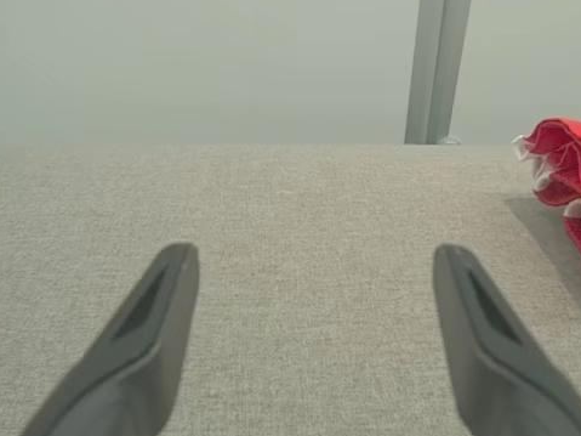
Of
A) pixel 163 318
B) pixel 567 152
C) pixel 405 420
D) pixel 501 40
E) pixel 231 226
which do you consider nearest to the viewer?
pixel 163 318

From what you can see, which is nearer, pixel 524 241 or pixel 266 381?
pixel 266 381

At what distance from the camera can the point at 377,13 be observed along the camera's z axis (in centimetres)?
76.4

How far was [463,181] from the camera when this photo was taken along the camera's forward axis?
0.438 metres

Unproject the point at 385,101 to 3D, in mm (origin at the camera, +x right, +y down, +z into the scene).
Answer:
(132, -161, 819)

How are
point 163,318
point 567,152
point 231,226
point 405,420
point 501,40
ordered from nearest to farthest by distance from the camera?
point 163,318, point 405,420, point 567,152, point 231,226, point 501,40

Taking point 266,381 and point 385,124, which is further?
point 385,124

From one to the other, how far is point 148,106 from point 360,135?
0.296m

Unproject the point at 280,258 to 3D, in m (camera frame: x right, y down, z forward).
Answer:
(-0.005, 0.023, 0.342)

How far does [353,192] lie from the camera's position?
417 mm

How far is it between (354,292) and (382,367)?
0.053 metres

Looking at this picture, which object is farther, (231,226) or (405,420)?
(231,226)

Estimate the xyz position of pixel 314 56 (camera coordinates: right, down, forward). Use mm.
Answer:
(33, -214, 786)

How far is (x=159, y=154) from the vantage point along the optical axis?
19.18 inches

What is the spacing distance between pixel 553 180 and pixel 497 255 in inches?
2.48

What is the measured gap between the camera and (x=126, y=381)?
0.076 m

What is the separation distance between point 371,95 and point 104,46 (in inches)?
14.10

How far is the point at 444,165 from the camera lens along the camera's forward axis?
1.553ft

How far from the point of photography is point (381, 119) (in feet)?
2.728

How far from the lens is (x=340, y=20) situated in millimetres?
765

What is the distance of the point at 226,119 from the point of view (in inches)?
32.37

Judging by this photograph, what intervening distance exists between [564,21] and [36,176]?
692mm

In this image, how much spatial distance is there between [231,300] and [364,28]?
1.840ft
